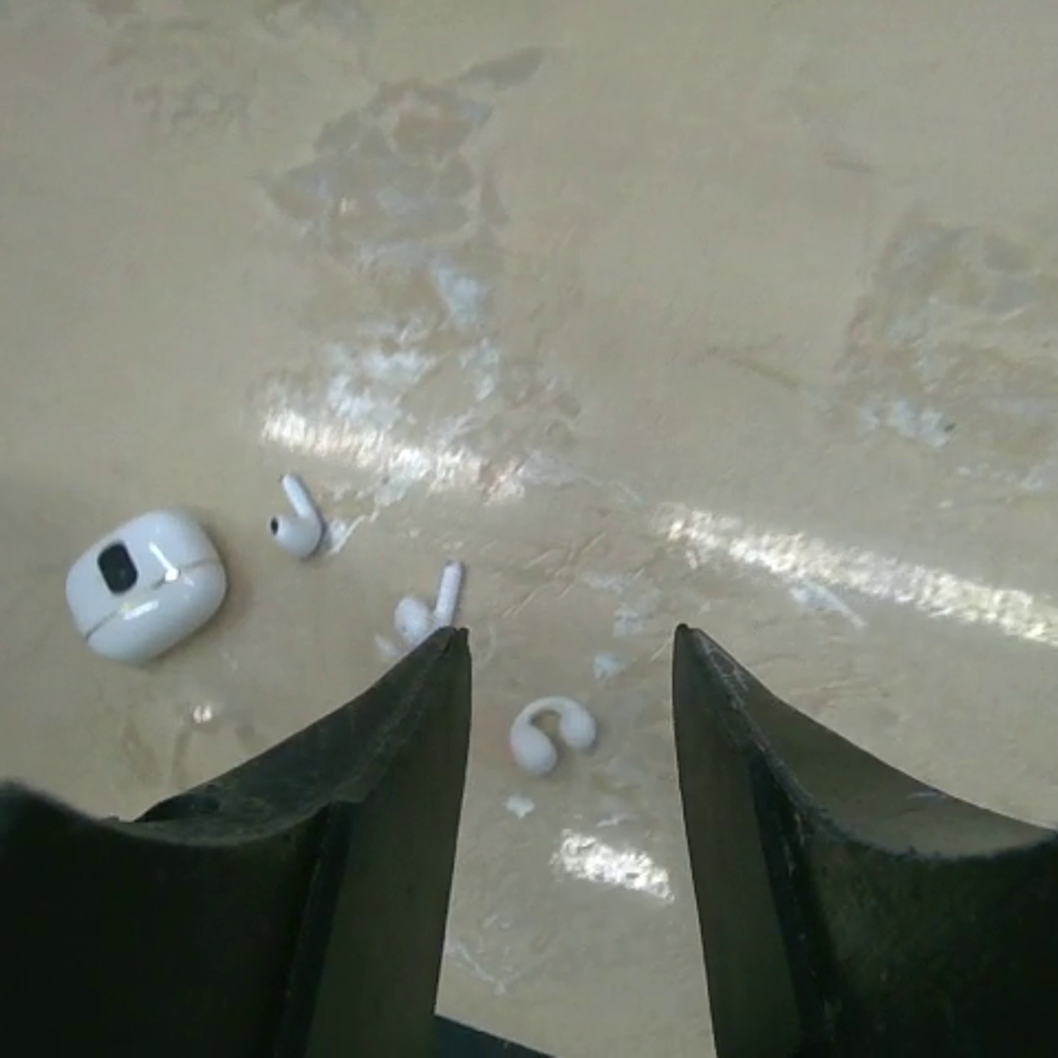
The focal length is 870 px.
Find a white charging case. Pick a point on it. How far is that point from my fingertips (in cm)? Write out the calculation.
Where the fingertips would meet: pixel (569, 647), depth ≈ 14.9 cm
White charging case: pixel (150, 583), depth ≈ 29.1 cm
Ahead = object depth - fingertip depth = 29.1 - 14.9 = 14.2 cm
Right of the fingertips ≈ -14.2 cm
Down from the fingertips ≈ -0.4 cm
Total distance = √(ahead² + right² + down²) = √(14.2² + (-14.2)² + (-0.4)²) = 20.1 cm
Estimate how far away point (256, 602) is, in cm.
30.9
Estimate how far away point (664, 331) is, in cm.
30.0
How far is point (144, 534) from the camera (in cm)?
29.6
